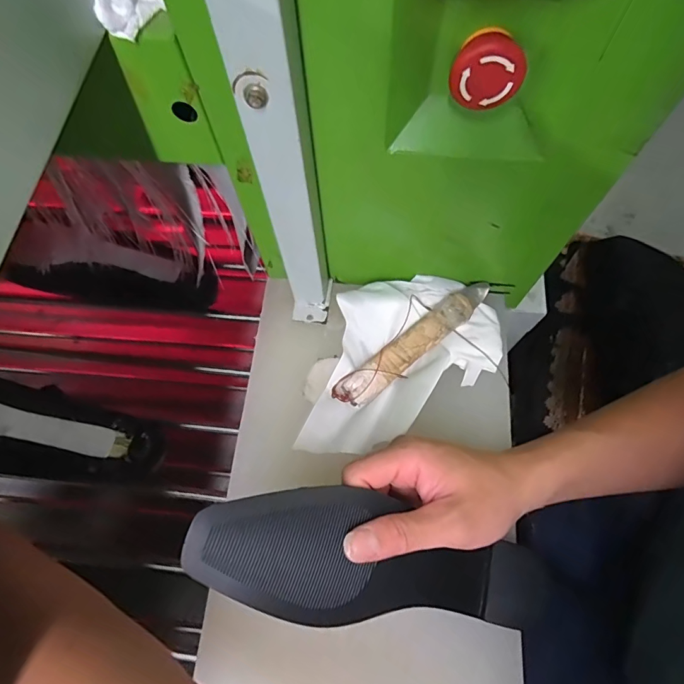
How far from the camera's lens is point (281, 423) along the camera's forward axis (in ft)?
1.253

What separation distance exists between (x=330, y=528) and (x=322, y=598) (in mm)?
40

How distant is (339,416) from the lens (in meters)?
0.379

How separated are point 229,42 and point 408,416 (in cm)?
27.7

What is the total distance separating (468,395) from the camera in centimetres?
38.1

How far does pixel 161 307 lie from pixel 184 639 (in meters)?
0.332

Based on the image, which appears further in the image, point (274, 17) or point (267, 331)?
point (267, 331)

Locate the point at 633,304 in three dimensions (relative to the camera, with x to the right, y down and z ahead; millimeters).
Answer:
(417, -54, 610)

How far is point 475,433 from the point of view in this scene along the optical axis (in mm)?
372

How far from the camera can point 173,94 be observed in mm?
247

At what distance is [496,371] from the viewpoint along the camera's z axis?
380 mm

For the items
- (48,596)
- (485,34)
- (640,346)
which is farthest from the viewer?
(640,346)

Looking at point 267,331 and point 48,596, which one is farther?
point 267,331

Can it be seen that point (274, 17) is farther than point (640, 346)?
No

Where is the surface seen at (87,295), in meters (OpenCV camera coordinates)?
(-0.282, -0.051, 0.473)

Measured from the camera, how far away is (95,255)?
1.480ft

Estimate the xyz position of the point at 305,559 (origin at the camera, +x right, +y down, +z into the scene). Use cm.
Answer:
(-2.2, 13.4, 26.3)

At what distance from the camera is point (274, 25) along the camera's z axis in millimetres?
178

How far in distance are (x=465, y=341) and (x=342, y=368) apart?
0.377ft

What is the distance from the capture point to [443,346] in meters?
0.389

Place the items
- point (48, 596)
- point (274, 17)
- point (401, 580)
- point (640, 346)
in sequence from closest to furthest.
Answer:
point (274, 17), point (48, 596), point (401, 580), point (640, 346)

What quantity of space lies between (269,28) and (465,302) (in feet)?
0.901

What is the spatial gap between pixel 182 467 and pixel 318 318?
348 millimetres
